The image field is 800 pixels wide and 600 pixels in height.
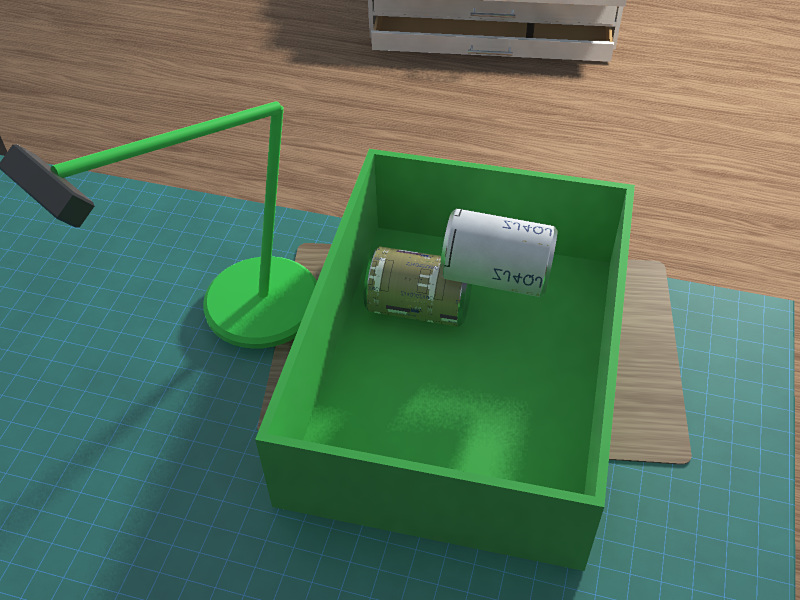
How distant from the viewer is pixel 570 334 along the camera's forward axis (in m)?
1.015

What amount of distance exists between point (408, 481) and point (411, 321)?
277 mm

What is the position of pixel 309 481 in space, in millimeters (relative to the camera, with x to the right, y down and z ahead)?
(-82, 164, 829)

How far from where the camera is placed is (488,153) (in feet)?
8.412

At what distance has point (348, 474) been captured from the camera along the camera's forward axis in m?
0.803

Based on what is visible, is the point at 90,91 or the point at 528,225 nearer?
the point at 528,225

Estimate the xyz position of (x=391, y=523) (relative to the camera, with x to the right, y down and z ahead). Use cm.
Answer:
(-0.8, 20.8, 85.4)

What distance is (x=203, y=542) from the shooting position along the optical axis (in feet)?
2.836

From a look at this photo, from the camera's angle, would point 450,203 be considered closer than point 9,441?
No

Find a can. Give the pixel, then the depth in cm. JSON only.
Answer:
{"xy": [413, 288], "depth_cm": 98.0}

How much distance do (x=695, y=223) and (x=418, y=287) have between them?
1585 millimetres

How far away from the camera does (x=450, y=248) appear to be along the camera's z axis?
3.012 ft

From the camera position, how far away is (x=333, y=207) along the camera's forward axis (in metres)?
2.430

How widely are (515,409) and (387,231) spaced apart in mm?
297

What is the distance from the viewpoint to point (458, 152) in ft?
8.428

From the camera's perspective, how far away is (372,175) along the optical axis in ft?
3.454

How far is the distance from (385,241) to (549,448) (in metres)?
0.339

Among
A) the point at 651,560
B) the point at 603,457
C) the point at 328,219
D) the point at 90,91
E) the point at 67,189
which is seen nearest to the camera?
the point at 67,189
